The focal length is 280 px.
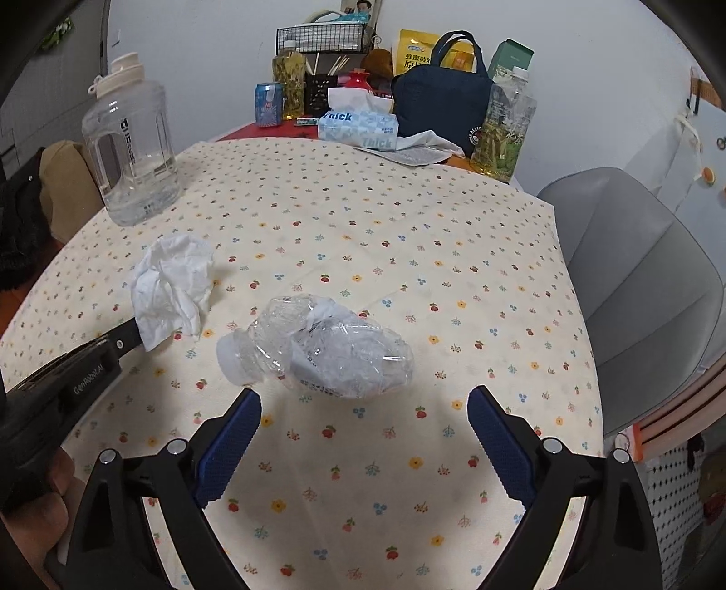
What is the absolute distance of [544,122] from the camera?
59.6 cm

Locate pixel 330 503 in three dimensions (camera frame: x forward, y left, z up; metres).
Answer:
(0.124, 0.017, -0.103)

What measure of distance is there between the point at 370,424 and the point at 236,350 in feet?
0.290

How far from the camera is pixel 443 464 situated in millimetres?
143

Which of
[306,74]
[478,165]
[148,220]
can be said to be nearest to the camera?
[148,220]

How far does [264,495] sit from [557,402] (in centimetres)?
21.5

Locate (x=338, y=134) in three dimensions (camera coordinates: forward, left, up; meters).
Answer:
(0.411, 0.042, 0.304)

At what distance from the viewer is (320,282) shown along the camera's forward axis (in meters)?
0.221

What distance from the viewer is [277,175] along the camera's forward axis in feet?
1.115

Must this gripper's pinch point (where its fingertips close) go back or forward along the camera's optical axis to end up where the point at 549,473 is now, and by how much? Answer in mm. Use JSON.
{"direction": "back", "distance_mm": 76}

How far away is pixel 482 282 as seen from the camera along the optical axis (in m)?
0.246

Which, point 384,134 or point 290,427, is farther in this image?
point 384,134

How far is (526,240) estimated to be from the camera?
31.1 centimetres

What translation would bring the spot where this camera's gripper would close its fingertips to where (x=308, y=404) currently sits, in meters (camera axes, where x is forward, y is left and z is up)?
(0.030, 0.034, -0.020)

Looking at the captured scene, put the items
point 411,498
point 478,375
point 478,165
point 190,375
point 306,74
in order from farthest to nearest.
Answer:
point 306,74
point 478,165
point 478,375
point 190,375
point 411,498

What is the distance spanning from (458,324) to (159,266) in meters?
0.230

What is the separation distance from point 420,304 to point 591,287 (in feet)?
1.554

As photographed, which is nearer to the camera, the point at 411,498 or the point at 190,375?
the point at 411,498

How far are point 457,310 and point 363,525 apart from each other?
6.77 inches

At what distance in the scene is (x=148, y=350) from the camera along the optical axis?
0.503 ft

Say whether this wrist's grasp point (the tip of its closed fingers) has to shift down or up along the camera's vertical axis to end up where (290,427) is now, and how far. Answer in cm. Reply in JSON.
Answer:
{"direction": "down", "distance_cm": 3.1}

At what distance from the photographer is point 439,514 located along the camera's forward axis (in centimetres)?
12.3

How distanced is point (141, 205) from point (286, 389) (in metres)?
0.309

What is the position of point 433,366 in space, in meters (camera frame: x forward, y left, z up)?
(0.185, -0.048, -0.038)

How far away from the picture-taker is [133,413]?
0.432ft

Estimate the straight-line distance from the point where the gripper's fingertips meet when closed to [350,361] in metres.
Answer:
0.016

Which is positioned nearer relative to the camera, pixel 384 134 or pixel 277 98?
pixel 384 134
